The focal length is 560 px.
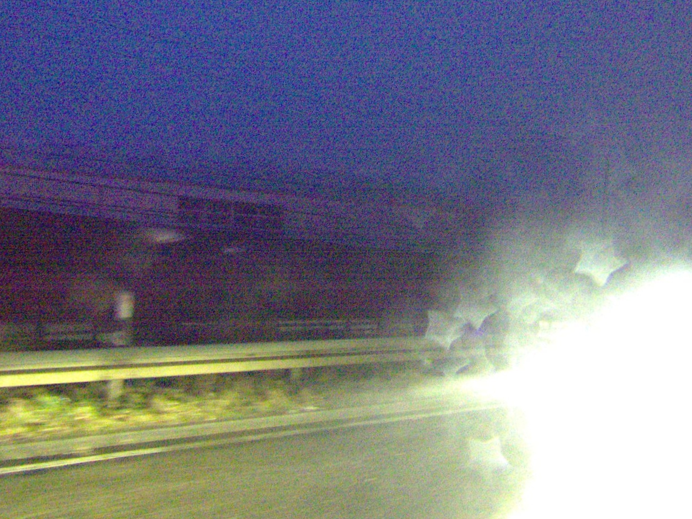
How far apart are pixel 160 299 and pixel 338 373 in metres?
17.9

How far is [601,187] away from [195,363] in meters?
34.5

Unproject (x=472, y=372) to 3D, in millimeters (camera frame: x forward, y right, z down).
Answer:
(7640, 1750, 1510)

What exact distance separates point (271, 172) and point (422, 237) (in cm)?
870

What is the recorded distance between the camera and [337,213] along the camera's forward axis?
26.9 meters

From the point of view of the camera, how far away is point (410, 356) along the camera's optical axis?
7465mm

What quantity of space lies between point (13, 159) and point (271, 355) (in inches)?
755

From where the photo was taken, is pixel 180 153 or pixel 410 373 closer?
pixel 410 373

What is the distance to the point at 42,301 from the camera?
2123 cm

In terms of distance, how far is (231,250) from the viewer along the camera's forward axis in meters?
17.1

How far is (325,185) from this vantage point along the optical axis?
26.6 m

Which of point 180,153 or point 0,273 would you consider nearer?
point 0,273

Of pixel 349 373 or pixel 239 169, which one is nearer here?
pixel 349 373

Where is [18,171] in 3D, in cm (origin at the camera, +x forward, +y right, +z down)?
(2084, -1213, -314)

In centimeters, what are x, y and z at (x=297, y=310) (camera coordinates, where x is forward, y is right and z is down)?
(2593, -227, 231)

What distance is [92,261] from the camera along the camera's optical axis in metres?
17.0

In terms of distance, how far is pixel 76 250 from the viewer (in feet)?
53.4

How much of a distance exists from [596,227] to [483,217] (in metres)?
9.07

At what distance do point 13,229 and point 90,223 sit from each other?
1.80 m

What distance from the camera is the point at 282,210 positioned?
25.6 m

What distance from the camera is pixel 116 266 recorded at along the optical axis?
17323 mm

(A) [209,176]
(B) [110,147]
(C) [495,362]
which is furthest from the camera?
(A) [209,176]

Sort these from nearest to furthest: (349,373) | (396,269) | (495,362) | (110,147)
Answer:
1. (349,373)
2. (495,362)
3. (396,269)
4. (110,147)
